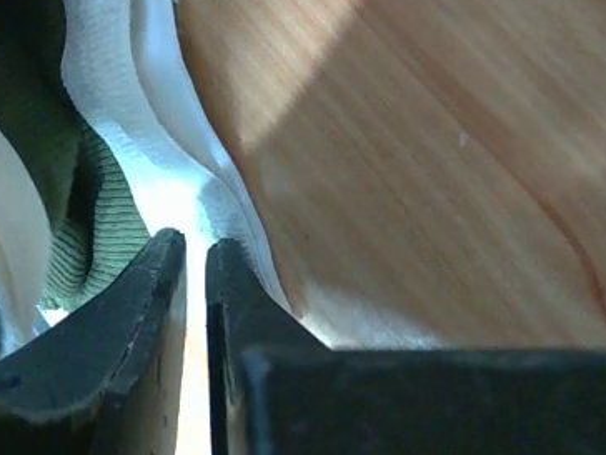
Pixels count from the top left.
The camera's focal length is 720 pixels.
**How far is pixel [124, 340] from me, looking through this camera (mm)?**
89 mm

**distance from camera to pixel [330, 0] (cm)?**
10 cm

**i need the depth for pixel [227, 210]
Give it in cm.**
14 cm

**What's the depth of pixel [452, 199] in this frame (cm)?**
10 cm

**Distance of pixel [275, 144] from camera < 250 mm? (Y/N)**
Y

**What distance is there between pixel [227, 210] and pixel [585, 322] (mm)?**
70 mm

